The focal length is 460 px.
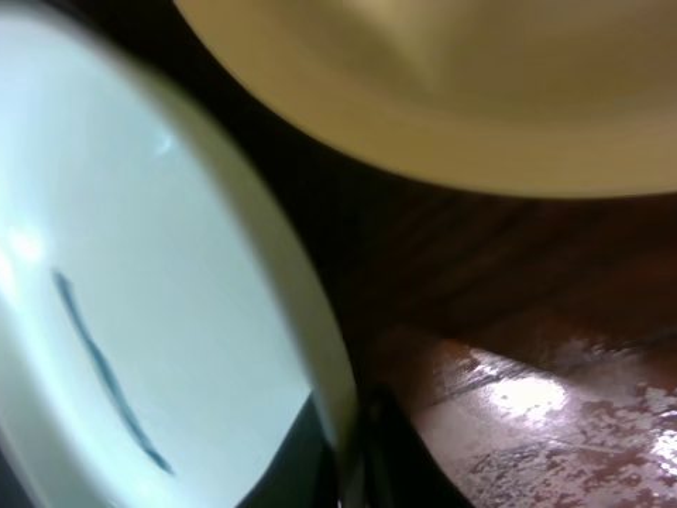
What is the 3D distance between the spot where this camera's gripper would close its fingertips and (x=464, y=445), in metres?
0.04

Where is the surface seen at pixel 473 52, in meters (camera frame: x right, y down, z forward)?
(0.026, -0.039, 0.089)

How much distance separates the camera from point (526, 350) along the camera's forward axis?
0.10m

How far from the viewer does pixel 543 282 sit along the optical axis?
3.71 inches

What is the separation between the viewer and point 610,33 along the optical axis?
7.8 cm

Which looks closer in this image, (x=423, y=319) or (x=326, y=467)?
(x=326, y=467)

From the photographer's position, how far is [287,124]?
113 mm

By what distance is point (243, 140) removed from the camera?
0.393 ft

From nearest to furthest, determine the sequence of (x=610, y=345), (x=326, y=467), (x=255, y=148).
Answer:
1. (x=326, y=467)
2. (x=610, y=345)
3. (x=255, y=148)

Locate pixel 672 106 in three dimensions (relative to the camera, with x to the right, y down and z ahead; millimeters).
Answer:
(57, -25, 77)

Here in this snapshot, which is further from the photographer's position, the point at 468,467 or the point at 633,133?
the point at 468,467

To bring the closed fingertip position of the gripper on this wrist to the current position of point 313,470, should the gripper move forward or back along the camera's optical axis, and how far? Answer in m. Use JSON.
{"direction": "back", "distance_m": 0.030}

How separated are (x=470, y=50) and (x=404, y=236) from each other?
4.1 cm

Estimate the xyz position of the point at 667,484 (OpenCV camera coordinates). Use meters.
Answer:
(0.066, 0.046, 0.091)

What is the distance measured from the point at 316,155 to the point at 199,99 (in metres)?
0.04

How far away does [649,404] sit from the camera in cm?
9.0

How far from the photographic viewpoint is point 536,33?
8.3cm

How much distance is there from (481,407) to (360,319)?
35mm

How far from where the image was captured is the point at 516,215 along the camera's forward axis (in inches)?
3.68

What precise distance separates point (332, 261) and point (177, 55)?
0.07 meters

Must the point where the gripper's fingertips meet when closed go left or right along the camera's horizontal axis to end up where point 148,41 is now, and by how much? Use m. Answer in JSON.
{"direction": "left", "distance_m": 0.052}

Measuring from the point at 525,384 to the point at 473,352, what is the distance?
0.01 meters

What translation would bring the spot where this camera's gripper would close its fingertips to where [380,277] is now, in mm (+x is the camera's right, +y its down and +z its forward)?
(10, -29, 17)

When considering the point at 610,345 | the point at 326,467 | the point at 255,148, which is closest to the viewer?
the point at 326,467

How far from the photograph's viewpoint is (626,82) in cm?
7.9

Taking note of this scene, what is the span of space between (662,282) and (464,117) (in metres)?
0.05

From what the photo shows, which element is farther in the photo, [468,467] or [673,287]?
[468,467]
